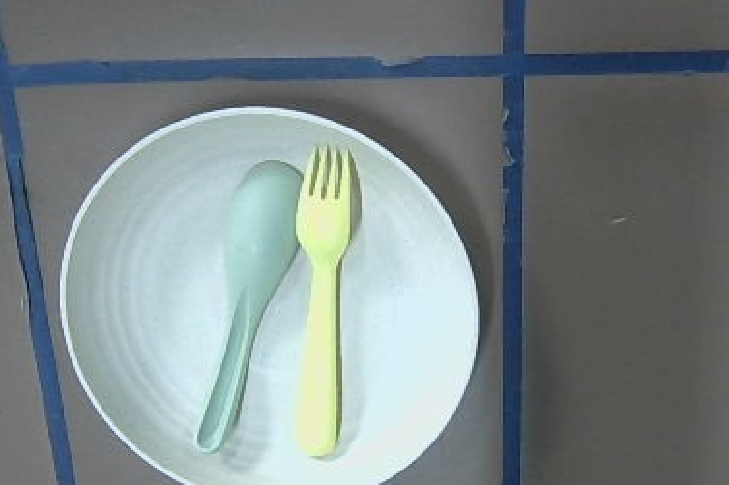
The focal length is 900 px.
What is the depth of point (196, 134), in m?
0.407
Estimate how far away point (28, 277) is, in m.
0.452
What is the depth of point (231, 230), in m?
0.429
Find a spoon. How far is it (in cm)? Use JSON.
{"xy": [263, 201], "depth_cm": 42.2}
